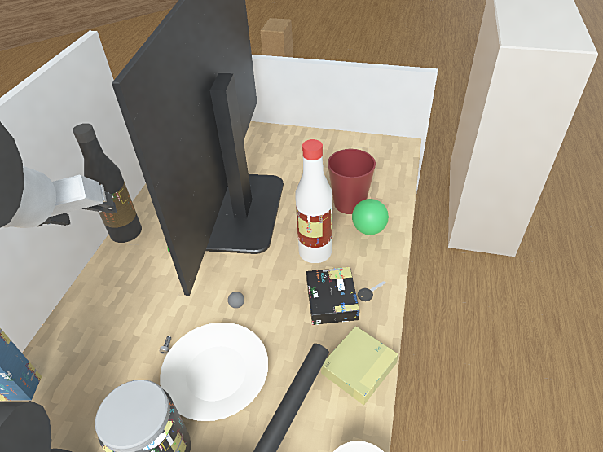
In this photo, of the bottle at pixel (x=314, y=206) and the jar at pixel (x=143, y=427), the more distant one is the bottle.
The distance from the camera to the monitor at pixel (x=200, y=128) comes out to 27.6 inches.
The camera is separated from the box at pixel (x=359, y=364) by 26.5 inches.
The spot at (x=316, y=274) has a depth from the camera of 31.1 inches.
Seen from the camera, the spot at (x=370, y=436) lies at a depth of 24.7 inches.
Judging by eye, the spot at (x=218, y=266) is 33.4 inches from the camera.
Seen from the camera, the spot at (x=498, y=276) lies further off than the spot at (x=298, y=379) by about 46.7 inches.
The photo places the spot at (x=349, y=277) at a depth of 30.9 inches.
